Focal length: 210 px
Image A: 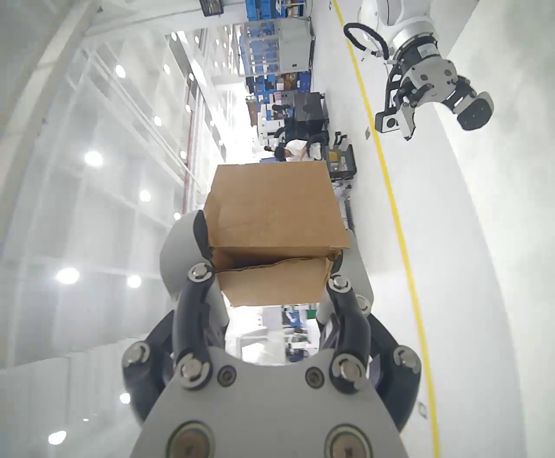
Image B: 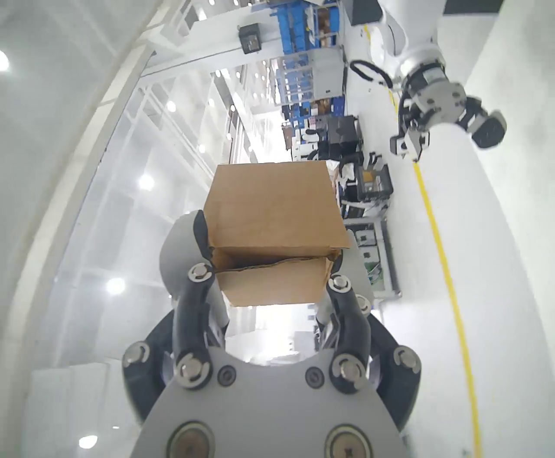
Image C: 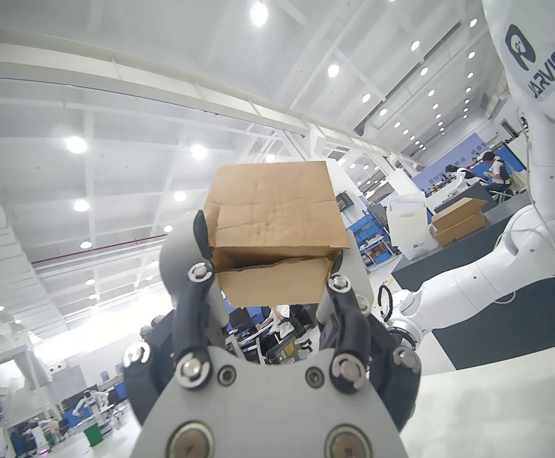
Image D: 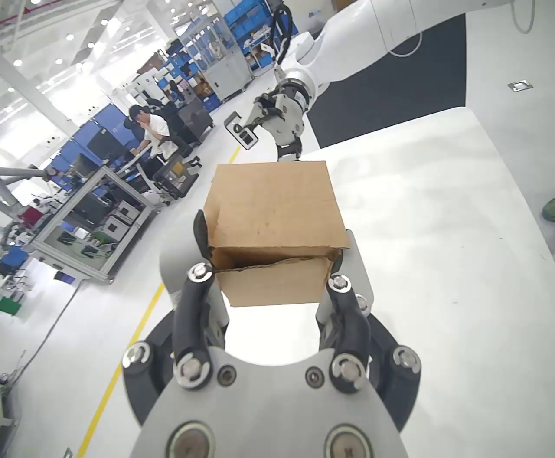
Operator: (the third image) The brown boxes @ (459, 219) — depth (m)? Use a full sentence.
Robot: The depth of the brown boxes @ (459, 219) is 0.99 metres.
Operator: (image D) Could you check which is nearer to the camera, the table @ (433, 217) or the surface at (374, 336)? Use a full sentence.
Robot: Comparing how far the table @ (433, 217) and the surface at (374, 336) are from the camera, the nearer is the surface at (374, 336).
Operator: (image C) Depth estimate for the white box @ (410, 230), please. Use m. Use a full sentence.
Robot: From the lens, the white box @ (410, 230) is about 1.16 metres away.
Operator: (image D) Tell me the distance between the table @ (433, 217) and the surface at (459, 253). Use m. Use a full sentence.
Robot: The estimated distance from the surface at (459, 253) to the table @ (433, 217) is 0.08 metres.
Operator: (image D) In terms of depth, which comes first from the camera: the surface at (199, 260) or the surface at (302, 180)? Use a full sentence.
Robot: Of the surface at (199, 260) and the surface at (302, 180), nearest the camera position is the surface at (199, 260).
